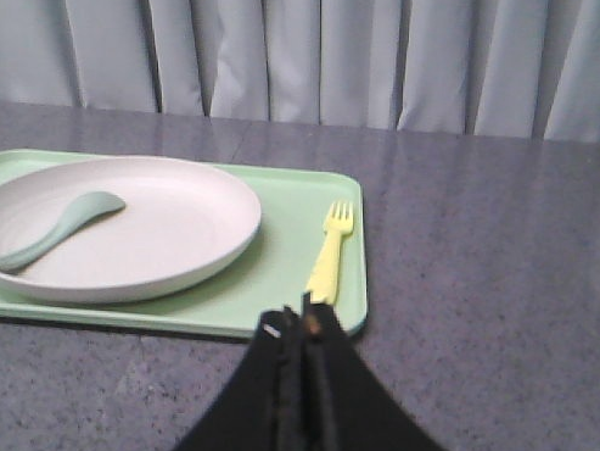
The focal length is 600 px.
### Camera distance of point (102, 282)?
Around 425mm.

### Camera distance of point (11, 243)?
Around 460mm.

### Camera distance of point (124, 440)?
Around 309mm.

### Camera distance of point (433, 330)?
Around 403mm.

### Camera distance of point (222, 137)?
Around 731mm.

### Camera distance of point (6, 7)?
Around 765mm.

